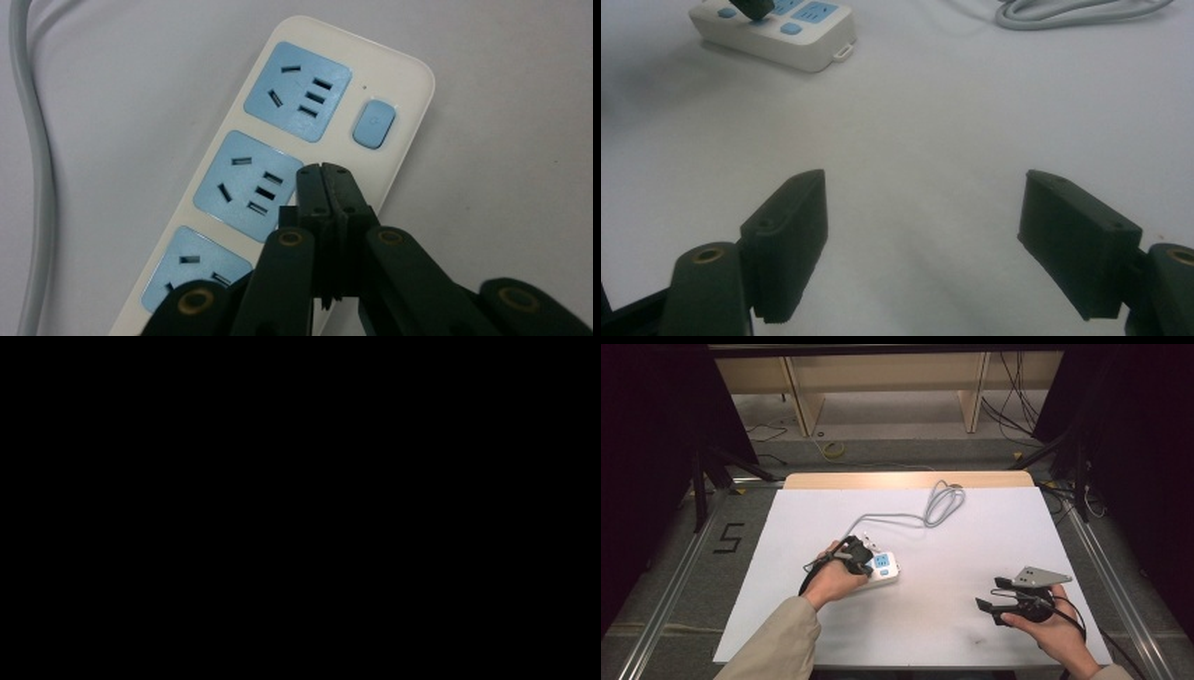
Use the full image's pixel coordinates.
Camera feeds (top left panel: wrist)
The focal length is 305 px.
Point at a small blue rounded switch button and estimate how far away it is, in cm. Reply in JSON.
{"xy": [374, 125], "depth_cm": 11.6}
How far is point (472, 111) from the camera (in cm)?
14.1
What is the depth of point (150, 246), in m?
0.15
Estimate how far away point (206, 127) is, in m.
0.15
